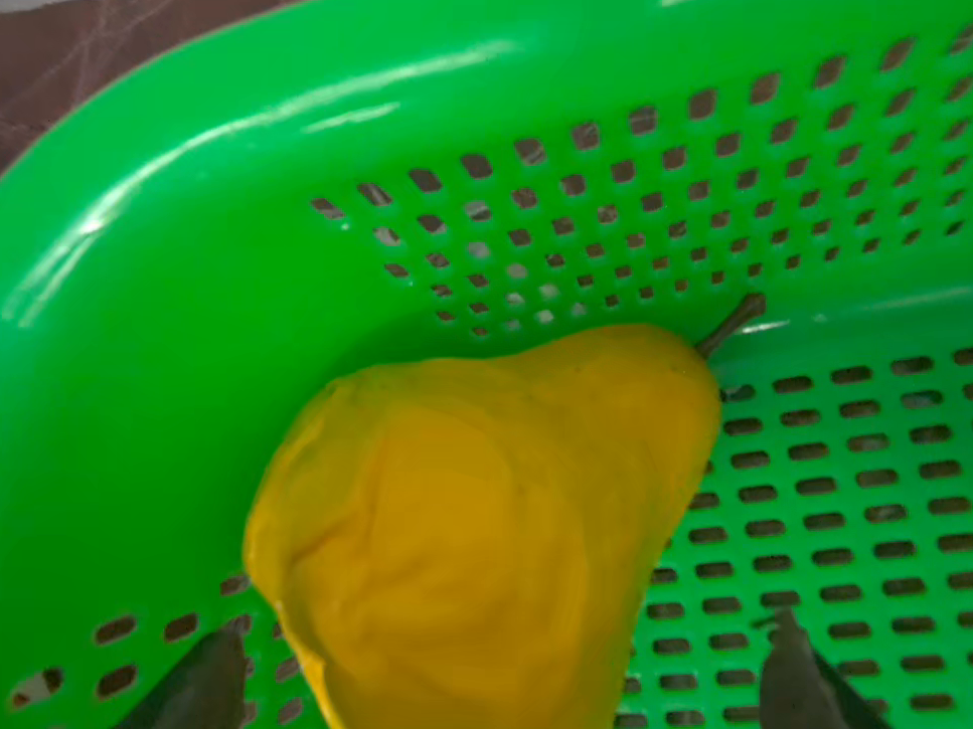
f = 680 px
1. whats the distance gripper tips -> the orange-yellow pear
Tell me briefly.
Looks like 0.9 inches.
